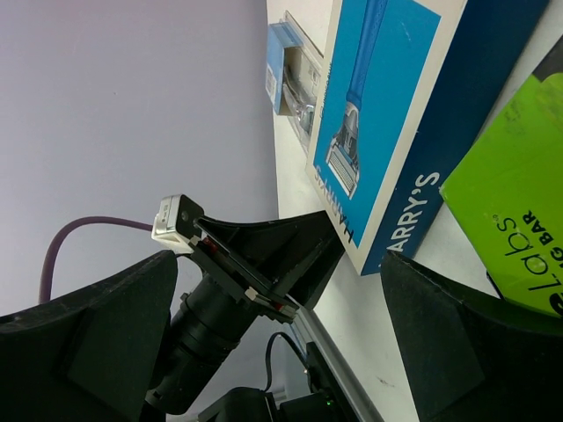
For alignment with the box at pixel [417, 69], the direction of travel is right.
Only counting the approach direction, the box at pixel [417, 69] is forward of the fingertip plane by 5.6 cm.
